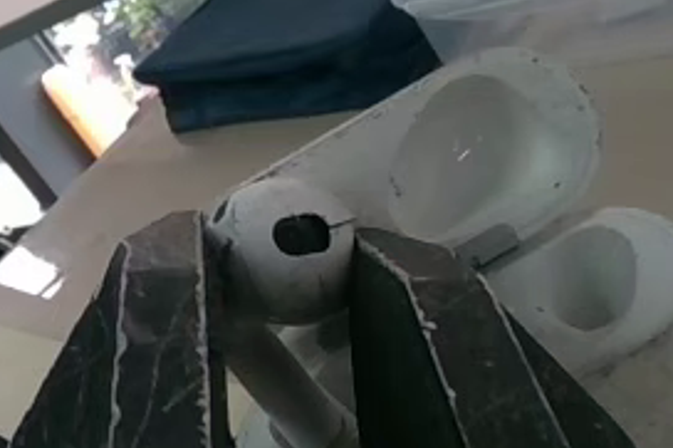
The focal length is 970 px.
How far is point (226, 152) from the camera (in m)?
0.657
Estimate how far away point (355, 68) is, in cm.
56.0
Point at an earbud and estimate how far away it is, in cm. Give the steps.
Location: (278, 258)
Opposite edges: (248, 184), (340, 307)
Size in pixels = √((340 − 248)² + (307 − 184)²) = 154 px
Physical size ≈ 1.6 cm
Depth = focal length × physical size / size in pixels = 970 × 1.6 / 154 = 10.1 cm
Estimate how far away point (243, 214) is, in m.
0.100
